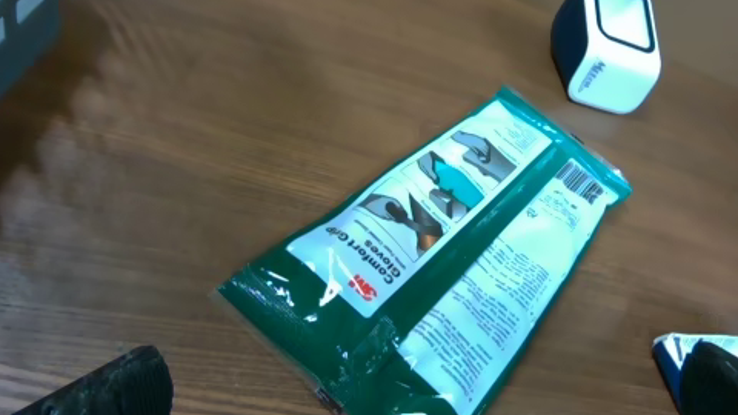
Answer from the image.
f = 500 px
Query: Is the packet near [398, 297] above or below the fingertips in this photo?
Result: above
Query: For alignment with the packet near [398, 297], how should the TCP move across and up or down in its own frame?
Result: left: 1.5 cm, down: 9.4 cm
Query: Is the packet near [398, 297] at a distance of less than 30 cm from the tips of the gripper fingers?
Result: yes
